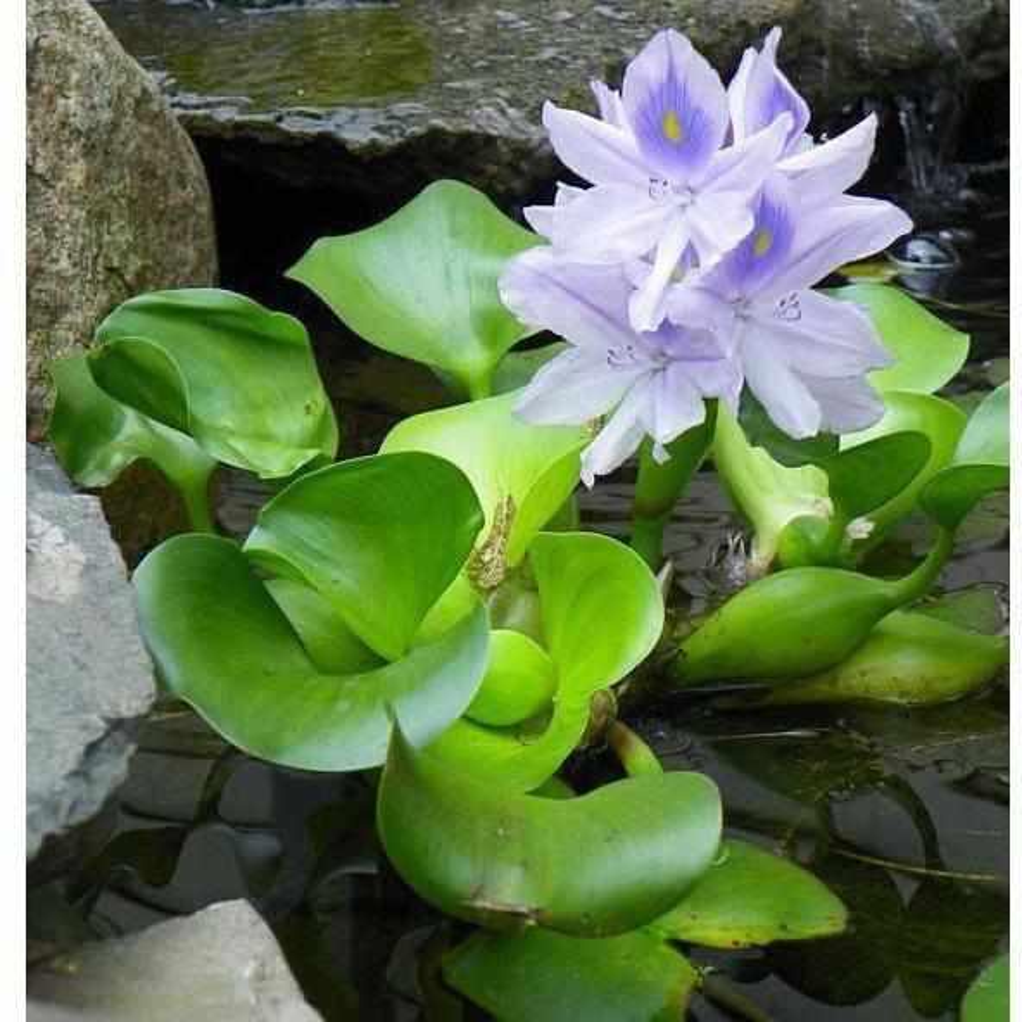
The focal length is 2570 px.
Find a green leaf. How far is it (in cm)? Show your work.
Position in the image: (277, 667)
Edge pixels: (138, 608), (449, 722)
Size in the image = sqrt((449 - 138)^2 + (722 - 608)^2) = 331 px
Actual size: about 9.8 cm
Depth = focal length * actual size / size in the image = 2570 * 9.8 / 331 = 76.1 cm
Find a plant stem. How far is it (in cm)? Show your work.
Position in the image: (667, 485)
Edge pixels: (636, 551), (708, 401)
Size in the image = sqrt((708 - 636)^2 + (551 - 401)^2) = 166 px
Actual size: about 5.7 cm
Depth = focal length * actual size / size in the image = 2570 * 5.7 / 166 = 88.2 cm
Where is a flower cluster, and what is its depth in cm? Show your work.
Position in the image: (701, 256)
Edge pixels: (656, 456), (770, 31)
Size in the image = sqrt((770 - 656)^2 + (456 - 31)^2) = 440 px
Actual size: about 12.8 cm
Depth = focal length * actual size / size in the image = 2570 * 12.8 / 440 = 74.8 cm
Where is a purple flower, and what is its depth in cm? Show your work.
Position in the image: (658, 171)
Edge pixels: (630, 320), (703, 61)
Size in the image = sqrt((703 - 630)^2 + (320 - 61)^2) = 269 px
Actual size: about 7.7 cm
Depth = focal length * actual size / size in the image = 2570 * 7.7 / 269 = 73.6 cm
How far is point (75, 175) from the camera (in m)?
1.061
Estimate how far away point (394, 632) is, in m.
0.796
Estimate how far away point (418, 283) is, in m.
0.944
